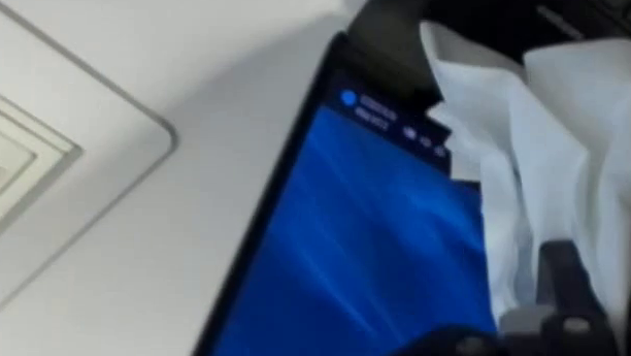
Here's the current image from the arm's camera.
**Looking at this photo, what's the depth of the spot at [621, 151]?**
It's about 0.149 m away.

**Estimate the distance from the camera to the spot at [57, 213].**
Around 0.245 m.

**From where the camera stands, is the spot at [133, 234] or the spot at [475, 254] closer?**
The spot at [475, 254] is closer to the camera.

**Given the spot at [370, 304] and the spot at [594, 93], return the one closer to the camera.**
the spot at [594, 93]

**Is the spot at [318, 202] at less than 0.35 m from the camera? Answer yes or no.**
Yes.

